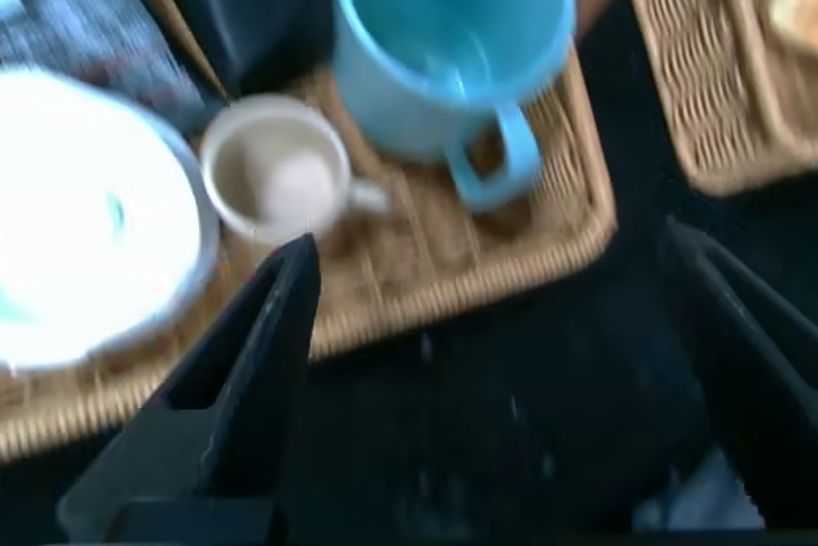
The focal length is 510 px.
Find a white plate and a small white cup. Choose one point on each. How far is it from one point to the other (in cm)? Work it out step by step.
White plate: at (63, 217), depth: about 19.1 cm
Small white cup: at (276, 168), depth: about 22.3 cm
Offset in the image plane: about 7.5 cm
Depth offset = 22.3 - 19.1 = 3.2 cm
Distance = sqrt(offset in the image plane^2 + depth offset^2) = sqrt(7.5^2 + 3.2^2) = 8.2 cm
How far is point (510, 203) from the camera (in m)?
0.262
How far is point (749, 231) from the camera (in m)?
0.297
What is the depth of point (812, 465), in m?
0.069
